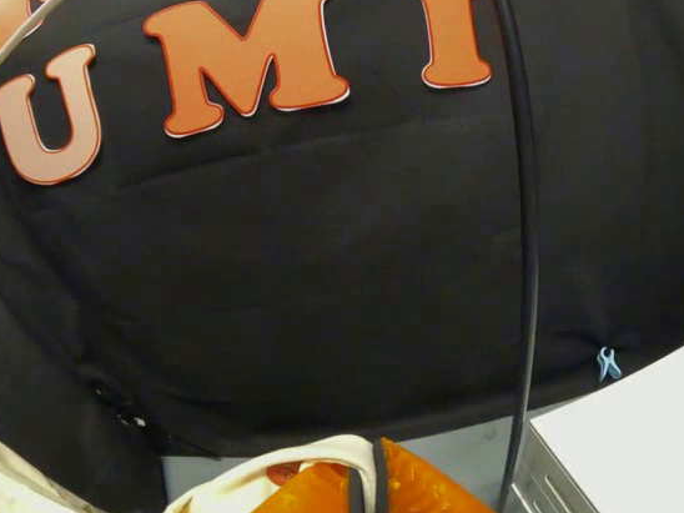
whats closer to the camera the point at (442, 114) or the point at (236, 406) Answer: The point at (442, 114).
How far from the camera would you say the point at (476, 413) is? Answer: About 1214mm.
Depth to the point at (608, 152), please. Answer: About 825mm.
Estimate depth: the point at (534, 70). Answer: About 741mm.
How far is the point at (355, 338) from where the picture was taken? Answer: About 1030mm.
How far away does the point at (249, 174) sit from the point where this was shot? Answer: About 814mm.
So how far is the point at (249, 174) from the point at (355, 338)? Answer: About 546mm.
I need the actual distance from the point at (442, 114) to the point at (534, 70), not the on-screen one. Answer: About 264mm.
